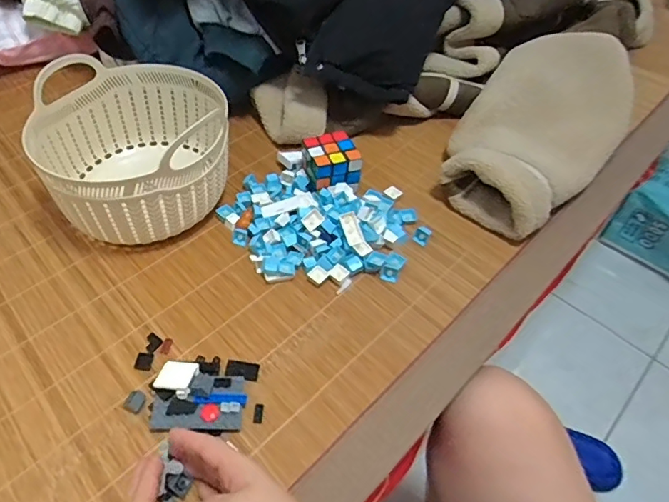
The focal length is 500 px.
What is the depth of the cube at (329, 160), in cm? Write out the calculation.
Edges: (303, 158), (361, 158)
Actual size ≈ 7.6 cm
Size in pixels = 361 - 303 = 58 px
Depth = focal length · actual size / size in pixels = 500 · 7.6 / 58 = 65.5 cm
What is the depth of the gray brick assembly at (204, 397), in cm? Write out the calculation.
Edges: (153, 399), (249, 398)
Actual size ≈ 8.7 cm
Size in pixels = √((249 - 153)² + (399 - 398)²) = 96 px
Depth = focal length · actual size / size in pixels = 500 · 8.7 / 96 = 45.3 cm
